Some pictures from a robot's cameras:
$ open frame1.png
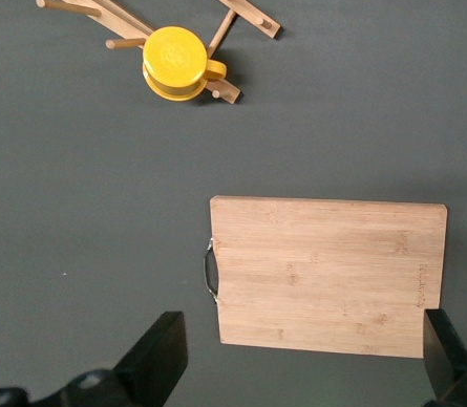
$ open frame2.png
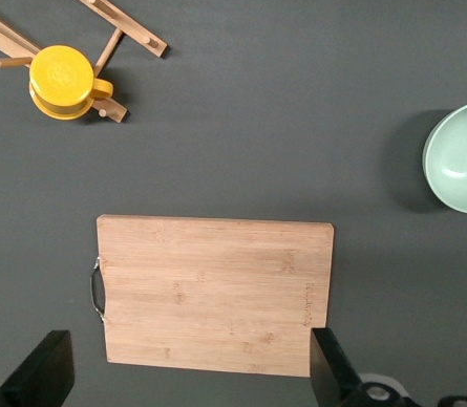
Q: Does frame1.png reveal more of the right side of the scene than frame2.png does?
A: no
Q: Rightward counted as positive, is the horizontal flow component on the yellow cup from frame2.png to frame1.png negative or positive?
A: positive
